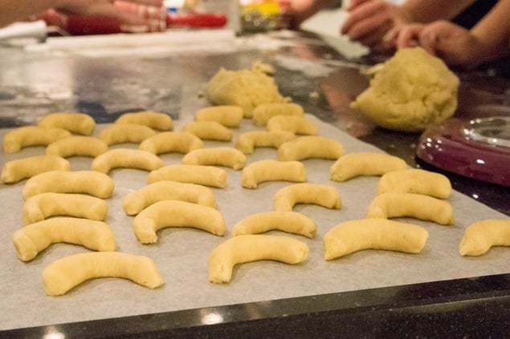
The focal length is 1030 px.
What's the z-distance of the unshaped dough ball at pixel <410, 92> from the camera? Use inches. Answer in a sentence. The distance between the lens and the unshaped dough ball at pixel <410, 92> is 37.5 inches.
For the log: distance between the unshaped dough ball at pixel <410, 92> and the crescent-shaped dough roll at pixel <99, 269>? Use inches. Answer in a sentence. A string stretched from the unshaped dough ball at pixel <410, 92> to the crescent-shaped dough roll at pixel <99, 269> would measure 16.0 inches.
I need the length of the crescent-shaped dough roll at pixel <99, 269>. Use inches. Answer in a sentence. At its longest, the crescent-shaped dough roll at pixel <99, 269> measures roughly 2.8 inches.
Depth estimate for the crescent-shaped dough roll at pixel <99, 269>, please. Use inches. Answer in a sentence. From the lens, the crescent-shaped dough roll at pixel <99, 269> is about 25.8 inches away.
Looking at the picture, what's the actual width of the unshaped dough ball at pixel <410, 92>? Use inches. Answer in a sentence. To grasp the unshaped dough ball at pixel <410, 92>, the gripper must open about 4.0 inches.
